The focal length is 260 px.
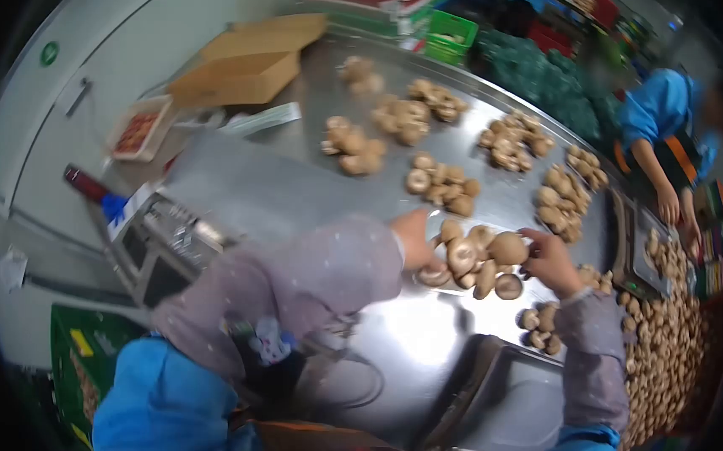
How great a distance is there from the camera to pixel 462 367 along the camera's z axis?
45.6 centimetres

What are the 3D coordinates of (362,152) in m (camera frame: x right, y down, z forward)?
(0.002, -0.164, 0.570)

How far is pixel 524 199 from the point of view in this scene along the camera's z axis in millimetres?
587

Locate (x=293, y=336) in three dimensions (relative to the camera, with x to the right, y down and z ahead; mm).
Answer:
(-60, 98, 208)

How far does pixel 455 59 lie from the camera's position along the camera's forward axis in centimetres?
182.0

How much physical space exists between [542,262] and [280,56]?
827 mm

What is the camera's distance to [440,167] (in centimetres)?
56.3

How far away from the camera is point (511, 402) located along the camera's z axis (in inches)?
13.83

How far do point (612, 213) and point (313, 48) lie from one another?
1250 millimetres

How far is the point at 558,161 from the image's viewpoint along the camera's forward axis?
1.990 feet

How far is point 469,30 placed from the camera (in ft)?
5.468

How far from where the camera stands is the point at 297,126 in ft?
2.196

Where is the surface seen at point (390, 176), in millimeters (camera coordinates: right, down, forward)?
(67, -115, 602)

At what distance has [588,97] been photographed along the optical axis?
126.6cm

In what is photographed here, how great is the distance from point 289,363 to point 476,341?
1.219 ft

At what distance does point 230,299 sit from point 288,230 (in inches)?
8.83
